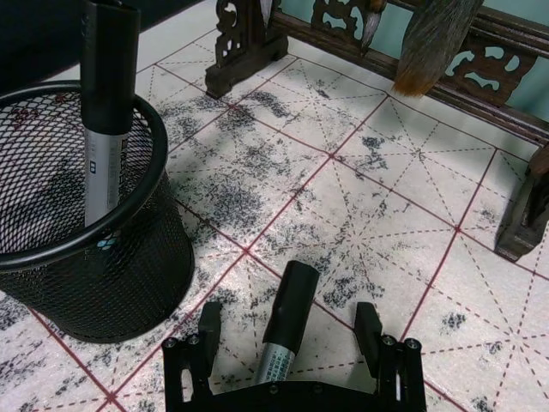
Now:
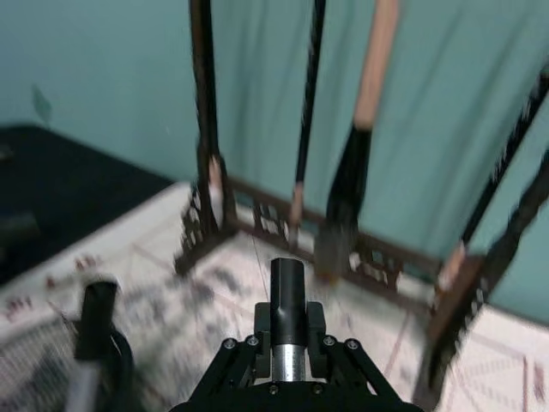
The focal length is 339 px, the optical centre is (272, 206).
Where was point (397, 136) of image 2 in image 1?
out of view
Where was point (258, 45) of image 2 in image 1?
out of view
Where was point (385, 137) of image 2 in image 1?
out of view
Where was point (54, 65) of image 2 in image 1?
out of view
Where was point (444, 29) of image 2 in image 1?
out of view
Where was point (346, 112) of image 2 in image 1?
out of view
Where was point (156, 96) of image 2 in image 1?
out of view
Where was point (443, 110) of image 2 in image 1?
out of view
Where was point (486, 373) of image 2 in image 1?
out of view
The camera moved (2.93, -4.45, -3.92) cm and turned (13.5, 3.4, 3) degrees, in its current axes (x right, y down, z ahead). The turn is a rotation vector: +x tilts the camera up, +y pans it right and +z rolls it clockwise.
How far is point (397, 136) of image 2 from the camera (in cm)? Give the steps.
Same point in image 1: out of view, so can't triangulate
Estimated depth ≈ 32.0 cm
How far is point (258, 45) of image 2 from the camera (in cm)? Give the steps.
Same point in image 1: out of view, so can't triangulate
Estimated depth ≈ 34.2 cm
